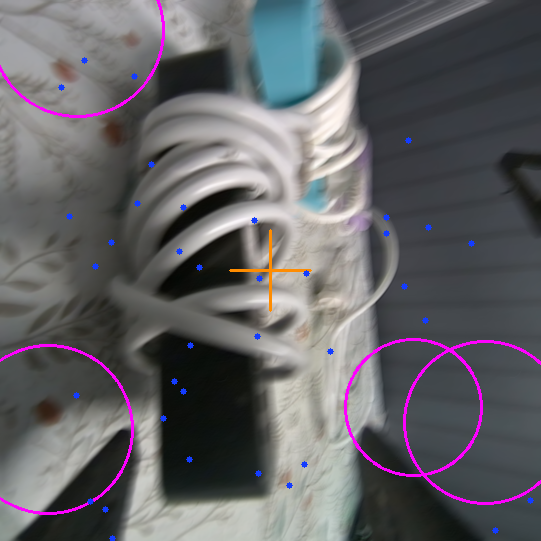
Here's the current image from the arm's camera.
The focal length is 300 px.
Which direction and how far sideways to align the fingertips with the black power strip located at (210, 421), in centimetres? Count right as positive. -1.0
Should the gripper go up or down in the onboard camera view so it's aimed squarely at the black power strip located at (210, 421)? up
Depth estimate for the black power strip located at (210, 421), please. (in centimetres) 8.8
